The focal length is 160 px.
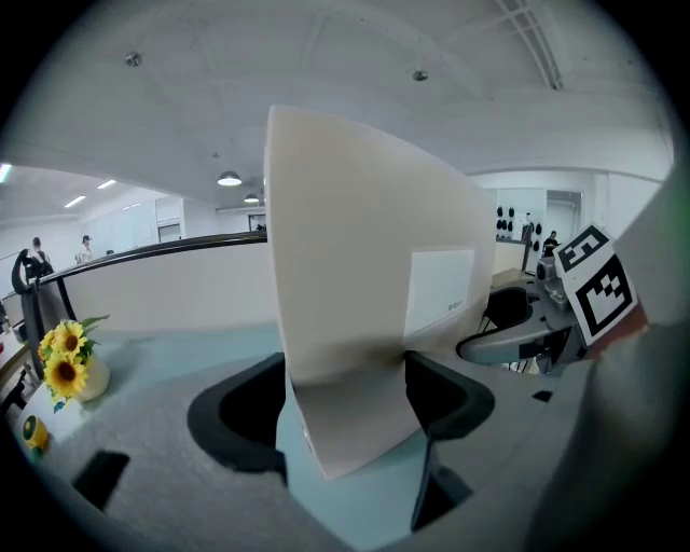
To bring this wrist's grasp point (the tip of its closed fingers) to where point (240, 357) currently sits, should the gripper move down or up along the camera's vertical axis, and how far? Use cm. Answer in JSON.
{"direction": "down", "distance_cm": 14.1}

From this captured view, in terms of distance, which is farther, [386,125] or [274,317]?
[386,125]

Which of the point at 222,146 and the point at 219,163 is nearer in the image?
the point at 222,146

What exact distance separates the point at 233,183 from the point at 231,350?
403.4cm

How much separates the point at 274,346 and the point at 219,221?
7241 mm

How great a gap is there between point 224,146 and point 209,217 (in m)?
3.232

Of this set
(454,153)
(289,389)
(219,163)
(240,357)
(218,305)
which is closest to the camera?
(289,389)

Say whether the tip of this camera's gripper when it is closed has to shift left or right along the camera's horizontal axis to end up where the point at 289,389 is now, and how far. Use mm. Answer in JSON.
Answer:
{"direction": "left", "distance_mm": 106}

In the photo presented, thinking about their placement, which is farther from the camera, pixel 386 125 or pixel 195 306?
pixel 386 125

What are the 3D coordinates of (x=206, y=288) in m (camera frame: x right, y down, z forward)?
(-0.385, 0.044, 0.374)

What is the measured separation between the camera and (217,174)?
352.9cm

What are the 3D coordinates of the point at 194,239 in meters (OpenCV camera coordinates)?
(-0.434, -0.096, 0.368)

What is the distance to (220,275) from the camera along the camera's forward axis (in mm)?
383

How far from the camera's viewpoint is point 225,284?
394mm

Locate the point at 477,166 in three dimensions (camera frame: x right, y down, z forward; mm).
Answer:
(2303, -1839, 2022)

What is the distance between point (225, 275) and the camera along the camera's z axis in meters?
0.389

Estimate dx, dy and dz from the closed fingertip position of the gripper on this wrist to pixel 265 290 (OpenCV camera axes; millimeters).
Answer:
(-235, -1, 334)

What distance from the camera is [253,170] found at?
425.7cm

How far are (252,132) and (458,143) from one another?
13.888 ft

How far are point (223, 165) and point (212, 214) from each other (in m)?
2.508

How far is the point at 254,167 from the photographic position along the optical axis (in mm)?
4105

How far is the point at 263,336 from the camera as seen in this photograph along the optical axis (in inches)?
15.38

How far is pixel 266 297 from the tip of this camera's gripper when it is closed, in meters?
0.414

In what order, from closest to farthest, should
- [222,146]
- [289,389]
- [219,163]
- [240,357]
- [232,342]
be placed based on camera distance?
[289,389]
[240,357]
[232,342]
[222,146]
[219,163]

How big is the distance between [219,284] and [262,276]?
0.126 metres

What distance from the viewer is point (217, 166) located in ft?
10.590

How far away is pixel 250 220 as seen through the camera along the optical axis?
6.307 meters
